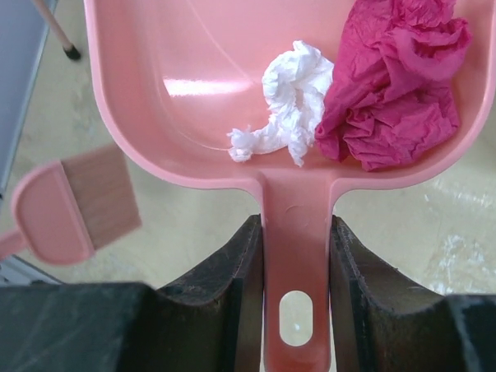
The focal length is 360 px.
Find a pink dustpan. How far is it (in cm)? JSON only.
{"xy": [188, 34], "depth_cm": 14.3}
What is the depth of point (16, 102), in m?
0.66
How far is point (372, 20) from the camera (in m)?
0.12
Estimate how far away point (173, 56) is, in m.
0.14
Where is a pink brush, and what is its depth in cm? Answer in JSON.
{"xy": [75, 211], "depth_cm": 36.1}
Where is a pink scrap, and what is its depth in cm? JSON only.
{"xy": [390, 118], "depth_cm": 13.3}
